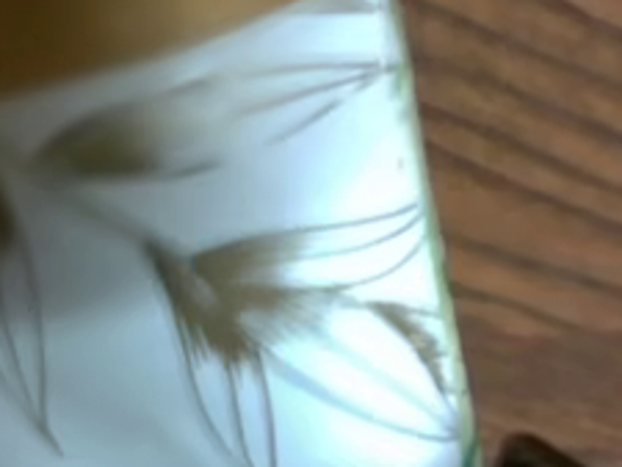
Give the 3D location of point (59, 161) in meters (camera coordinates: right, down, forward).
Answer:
(-0.018, -0.005, 0.062)

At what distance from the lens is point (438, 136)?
5.03 inches

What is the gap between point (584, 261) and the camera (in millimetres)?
152

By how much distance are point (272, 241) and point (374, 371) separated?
0.048 feet

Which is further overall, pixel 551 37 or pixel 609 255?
pixel 609 255

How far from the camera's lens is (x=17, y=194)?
6.3 cm

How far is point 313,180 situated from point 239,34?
1.2cm

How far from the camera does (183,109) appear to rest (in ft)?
0.199

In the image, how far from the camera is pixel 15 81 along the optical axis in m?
0.060

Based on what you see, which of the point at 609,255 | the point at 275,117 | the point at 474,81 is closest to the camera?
the point at 275,117

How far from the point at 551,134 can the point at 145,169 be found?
0.091 meters

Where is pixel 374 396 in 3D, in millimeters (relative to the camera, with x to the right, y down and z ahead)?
(5, 13, 74)

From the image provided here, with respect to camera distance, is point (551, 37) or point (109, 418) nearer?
point (109, 418)

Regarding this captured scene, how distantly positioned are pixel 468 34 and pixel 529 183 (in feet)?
0.088

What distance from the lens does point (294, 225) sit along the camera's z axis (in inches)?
2.60

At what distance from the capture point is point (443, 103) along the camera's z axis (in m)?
0.127

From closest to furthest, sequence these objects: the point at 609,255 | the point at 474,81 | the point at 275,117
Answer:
the point at 275,117 < the point at 474,81 < the point at 609,255

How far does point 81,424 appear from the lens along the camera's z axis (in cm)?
7.2

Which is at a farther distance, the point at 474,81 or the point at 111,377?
the point at 474,81

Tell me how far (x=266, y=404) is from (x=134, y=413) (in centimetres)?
1.0

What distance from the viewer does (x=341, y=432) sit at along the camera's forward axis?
0.243 feet

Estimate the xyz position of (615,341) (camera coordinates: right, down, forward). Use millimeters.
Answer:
(49, 17, 163)
